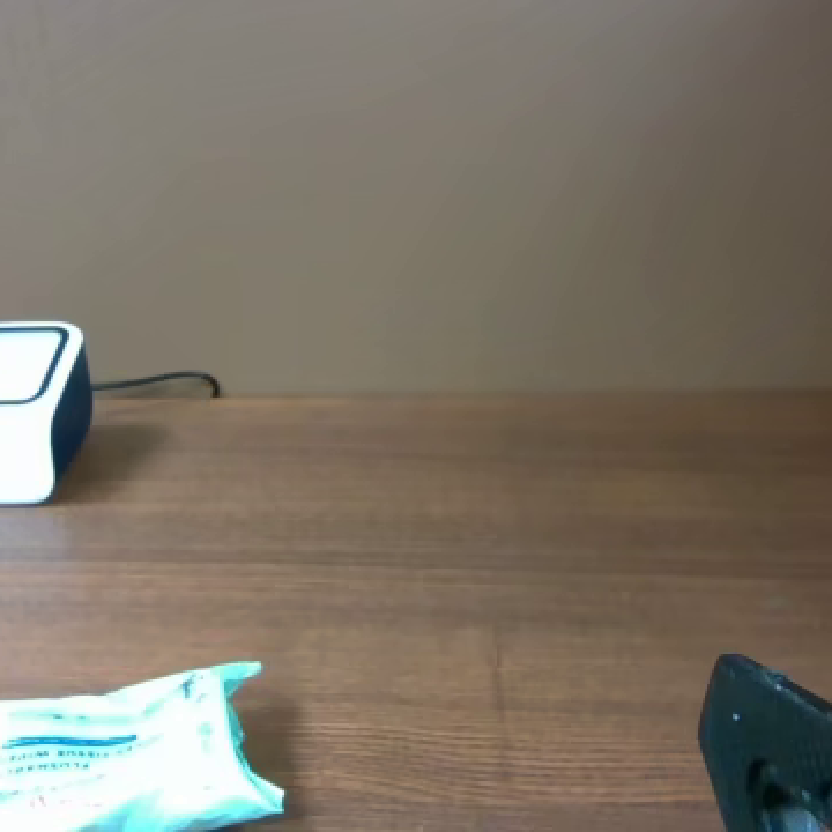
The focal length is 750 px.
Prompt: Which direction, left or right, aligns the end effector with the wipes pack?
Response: left

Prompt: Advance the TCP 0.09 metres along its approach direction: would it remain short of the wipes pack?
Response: yes

